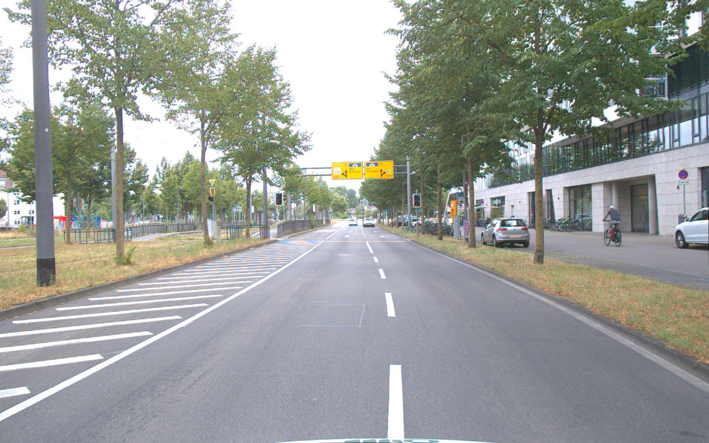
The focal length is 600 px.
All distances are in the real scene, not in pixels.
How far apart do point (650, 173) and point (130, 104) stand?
106 ft

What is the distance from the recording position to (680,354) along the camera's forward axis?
6.40 meters

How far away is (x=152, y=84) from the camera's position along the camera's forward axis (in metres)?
17.1

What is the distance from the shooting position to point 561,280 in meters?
12.5

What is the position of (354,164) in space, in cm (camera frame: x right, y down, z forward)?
(-62, -532, 6160)

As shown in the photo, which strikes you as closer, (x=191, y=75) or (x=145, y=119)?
(x=145, y=119)

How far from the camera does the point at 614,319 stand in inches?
335

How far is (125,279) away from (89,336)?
640cm

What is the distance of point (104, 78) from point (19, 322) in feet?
28.9

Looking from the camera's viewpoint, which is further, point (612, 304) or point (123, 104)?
point (123, 104)

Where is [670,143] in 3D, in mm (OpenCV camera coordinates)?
(18093, -4141, 34850)

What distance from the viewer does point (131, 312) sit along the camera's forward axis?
9.74 meters

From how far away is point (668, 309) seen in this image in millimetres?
8444

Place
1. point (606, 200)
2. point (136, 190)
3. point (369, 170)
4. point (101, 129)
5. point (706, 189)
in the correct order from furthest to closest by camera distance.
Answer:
1. point (136, 190)
2. point (369, 170)
3. point (606, 200)
4. point (101, 129)
5. point (706, 189)

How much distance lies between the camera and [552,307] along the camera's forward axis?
10.2m

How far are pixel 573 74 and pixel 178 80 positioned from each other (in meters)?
11.9

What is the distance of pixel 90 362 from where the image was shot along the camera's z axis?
6.28 meters

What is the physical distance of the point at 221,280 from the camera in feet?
48.9

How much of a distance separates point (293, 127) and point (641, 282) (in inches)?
1098

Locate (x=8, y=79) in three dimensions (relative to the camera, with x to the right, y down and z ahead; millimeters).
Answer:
(-15731, -5883, 26670)

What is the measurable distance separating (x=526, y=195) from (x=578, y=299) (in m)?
55.7

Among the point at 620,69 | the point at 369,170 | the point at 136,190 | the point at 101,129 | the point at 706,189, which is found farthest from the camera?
the point at 136,190
